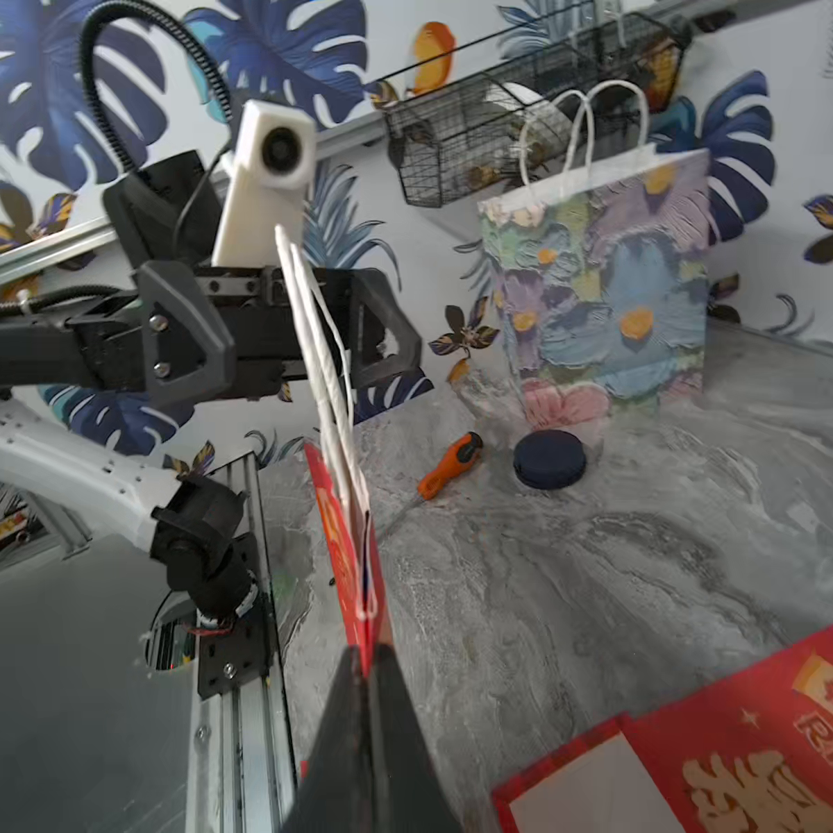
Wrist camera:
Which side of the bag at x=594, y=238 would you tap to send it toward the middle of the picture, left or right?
right

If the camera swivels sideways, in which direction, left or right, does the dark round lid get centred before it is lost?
right

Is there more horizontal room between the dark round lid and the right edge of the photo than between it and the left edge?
no

